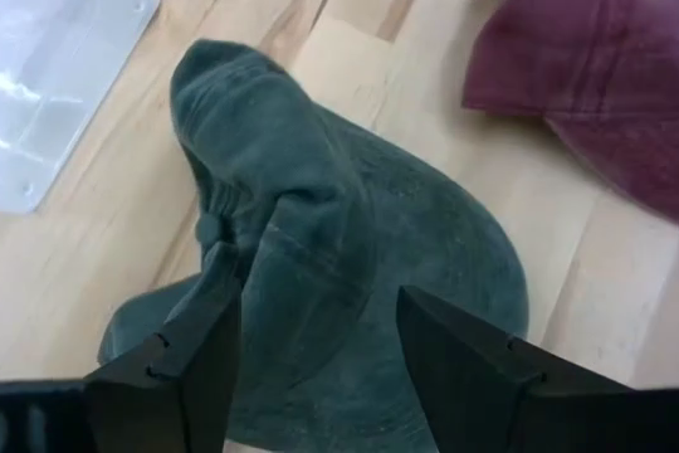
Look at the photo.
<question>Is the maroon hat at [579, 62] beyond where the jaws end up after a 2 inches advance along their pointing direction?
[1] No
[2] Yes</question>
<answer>[2]</answer>
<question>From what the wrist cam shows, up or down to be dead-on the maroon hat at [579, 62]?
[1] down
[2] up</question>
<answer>[2]</answer>
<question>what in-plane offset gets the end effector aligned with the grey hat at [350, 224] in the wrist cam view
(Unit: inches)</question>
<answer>right 0.4 inches, up 0.4 inches</answer>
